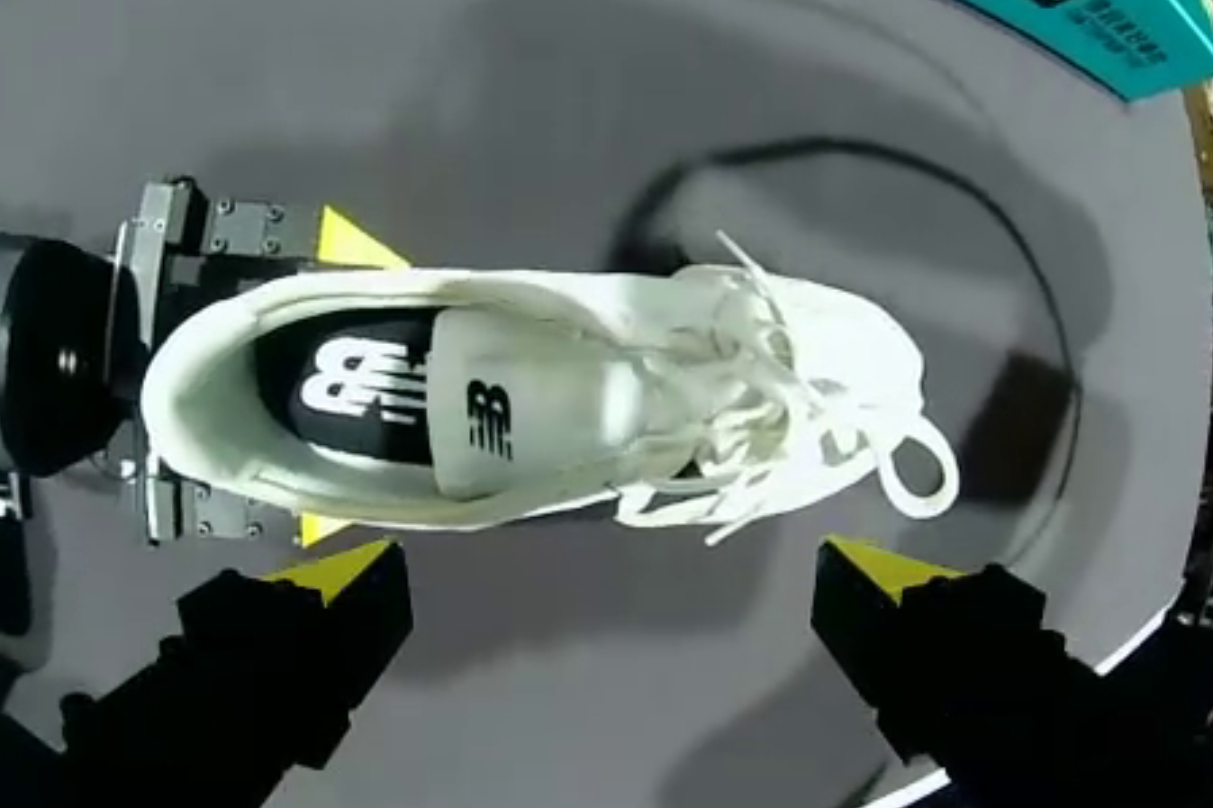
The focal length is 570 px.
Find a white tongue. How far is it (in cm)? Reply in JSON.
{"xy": [530, 398], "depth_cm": 16.6}
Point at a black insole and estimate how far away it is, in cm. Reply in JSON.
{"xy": [344, 371], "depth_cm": 18.9}
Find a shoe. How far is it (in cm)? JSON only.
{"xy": [711, 395], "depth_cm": 17.9}
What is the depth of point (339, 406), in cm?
19.1
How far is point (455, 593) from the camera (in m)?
0.240
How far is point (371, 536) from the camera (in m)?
0.232
